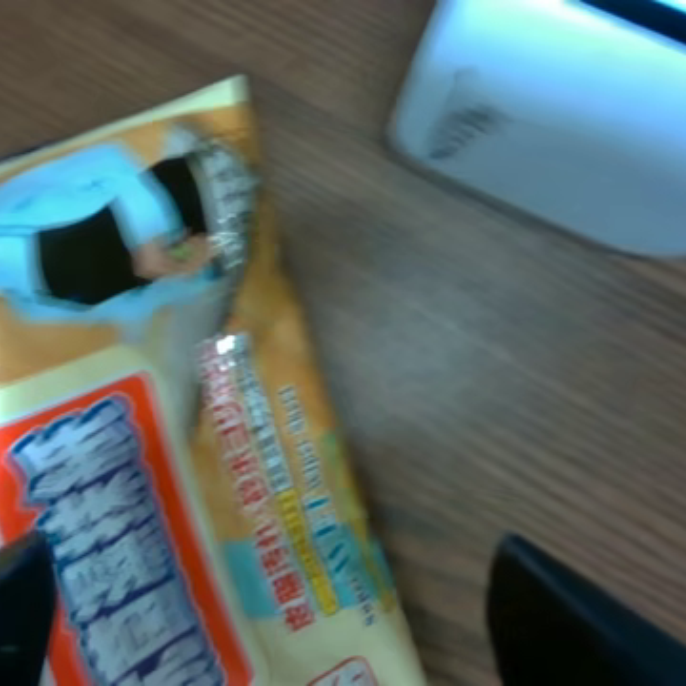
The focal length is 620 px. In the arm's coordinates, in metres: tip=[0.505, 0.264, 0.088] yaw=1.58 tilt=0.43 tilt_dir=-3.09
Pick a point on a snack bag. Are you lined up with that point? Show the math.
Snack bag: pixel (35, 342)
Going straight down, the gripper lands at: (273, 478)
Gap right in the picture ≈ -0.055 m
Gap up in the picture ≈ 0.035 m
Picture right, in the arm's axes = (cos(yaw), sin(yaw)) = (cos(1.58), sin(1.58)) = (-0.009, 1.000)
Picture up, in the arm's axes = (-sin(yaw), cos(yaw)) = (-1.000, -0.009)
Move = gap right × picture right + gap up × picture up = -0.055 × (-0.009, 1.000) + 0.035 × (-1.000, -0.009) = (-0.035, -0.055) m
Goal = tip + move = (0.505, 0.264) + (-0.035, -0.055) = (0.470, 0.209) m
Distance to move = √((-0.035)² + (-0.055)²) = 0.065 m
Lined up (within 0.02 m)? 0.065 ≥ 0.02, so no
